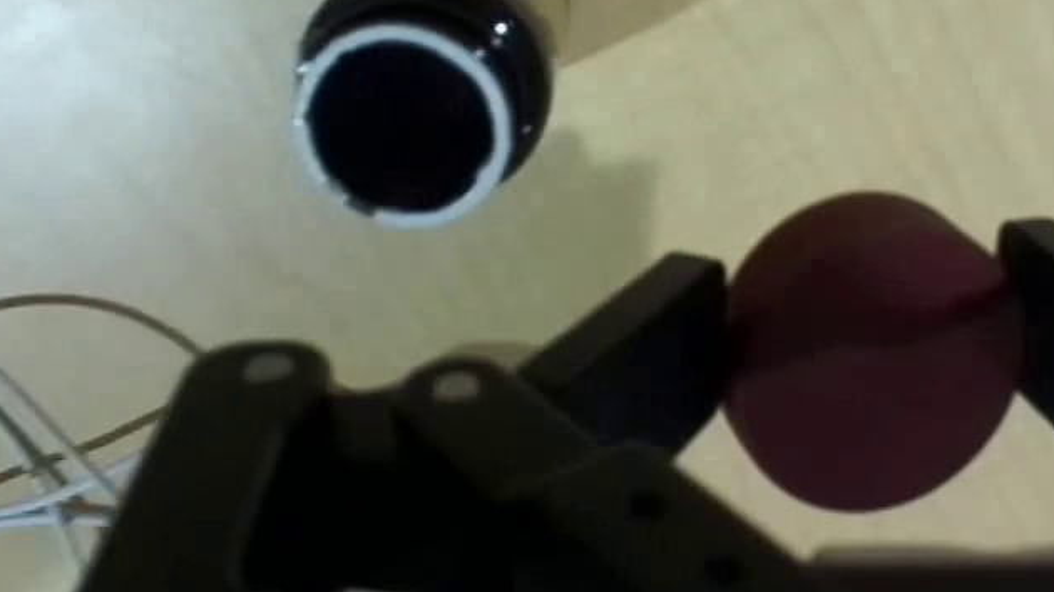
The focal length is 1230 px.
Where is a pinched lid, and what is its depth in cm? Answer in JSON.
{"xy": [870, 400], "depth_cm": 15.9}
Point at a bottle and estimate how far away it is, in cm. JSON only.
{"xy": [470, 7], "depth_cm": 21.3}
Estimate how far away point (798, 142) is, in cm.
29.7
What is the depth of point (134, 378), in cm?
32.7
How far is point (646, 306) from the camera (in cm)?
15.0
